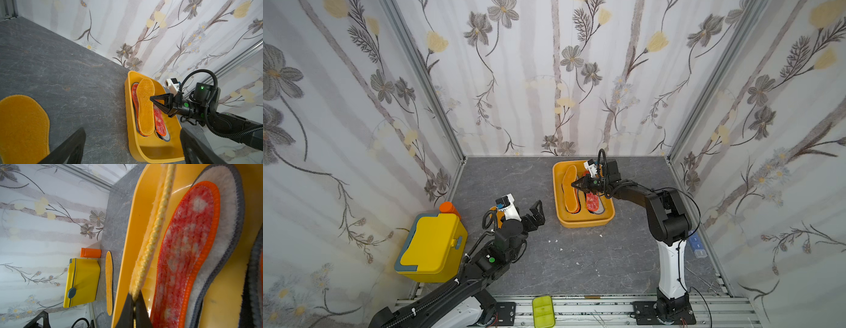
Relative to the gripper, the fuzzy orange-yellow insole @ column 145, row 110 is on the right.
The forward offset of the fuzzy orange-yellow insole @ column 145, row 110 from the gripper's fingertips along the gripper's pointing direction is twenty centimetres.
